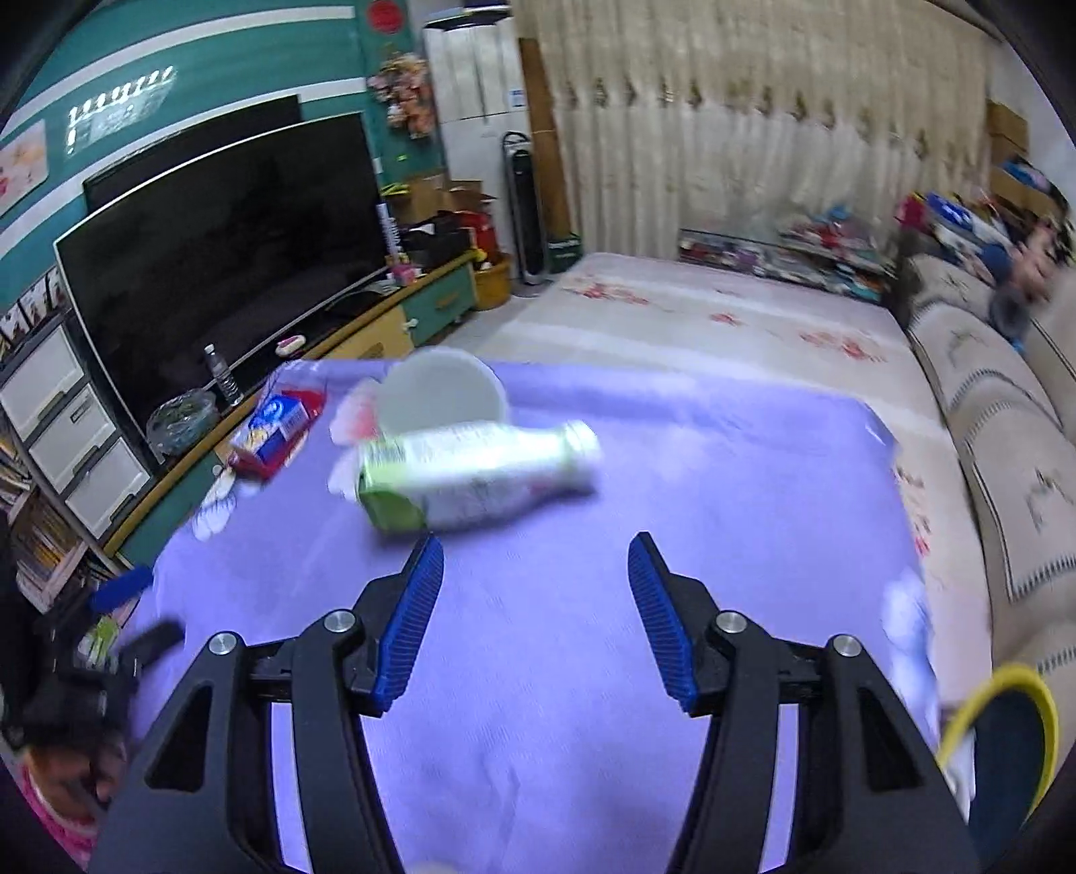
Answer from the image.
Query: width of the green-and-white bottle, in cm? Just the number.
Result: 6.1
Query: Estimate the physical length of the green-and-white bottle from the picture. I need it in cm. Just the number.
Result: 15.0
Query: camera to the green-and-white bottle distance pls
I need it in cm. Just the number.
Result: 23.6
